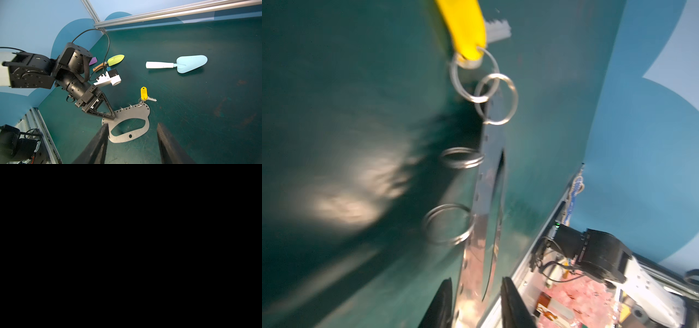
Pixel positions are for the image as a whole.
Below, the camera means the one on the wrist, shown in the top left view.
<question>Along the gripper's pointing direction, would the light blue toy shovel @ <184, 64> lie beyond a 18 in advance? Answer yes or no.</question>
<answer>no</answer>
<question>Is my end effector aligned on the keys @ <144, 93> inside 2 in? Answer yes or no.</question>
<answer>no</answer>
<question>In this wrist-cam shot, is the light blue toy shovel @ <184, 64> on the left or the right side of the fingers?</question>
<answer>right</answer>
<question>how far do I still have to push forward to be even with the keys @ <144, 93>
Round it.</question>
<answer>roughly 20 cm</answer>
